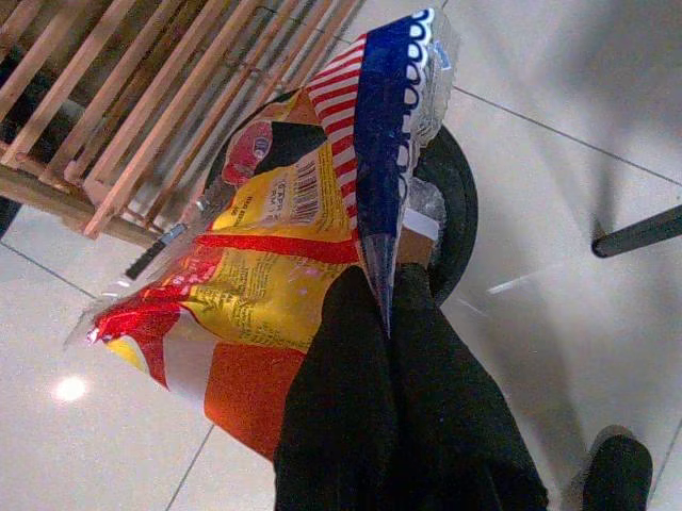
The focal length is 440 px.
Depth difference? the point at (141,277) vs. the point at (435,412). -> 12.7 cm.
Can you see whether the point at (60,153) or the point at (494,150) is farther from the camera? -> The point at (494,150).
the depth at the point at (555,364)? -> 58.6 cm.
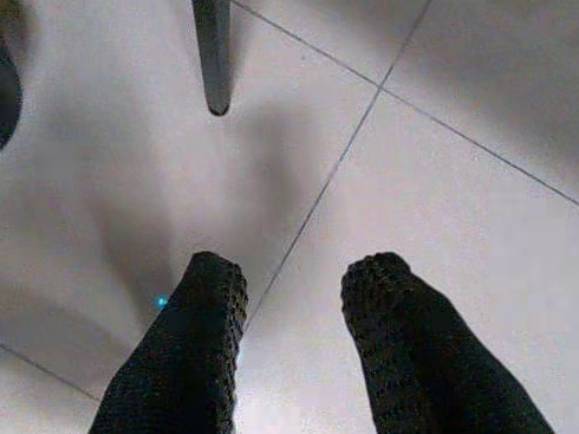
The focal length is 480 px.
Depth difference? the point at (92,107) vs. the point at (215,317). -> 53.3 cm.
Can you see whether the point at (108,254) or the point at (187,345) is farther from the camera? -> The point at (108,254).
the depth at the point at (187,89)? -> 62.6 cm.
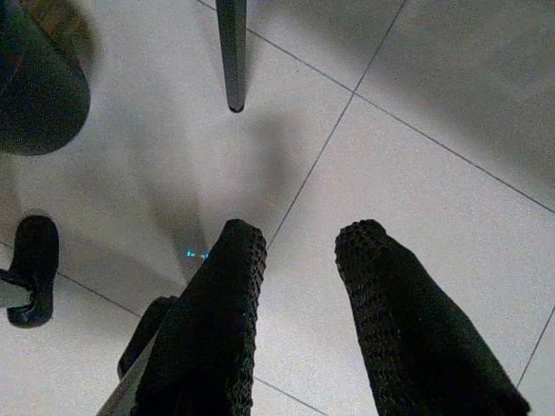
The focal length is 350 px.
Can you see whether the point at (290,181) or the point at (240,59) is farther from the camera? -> The point at (290,181).
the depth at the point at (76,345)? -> 58.1 cm.
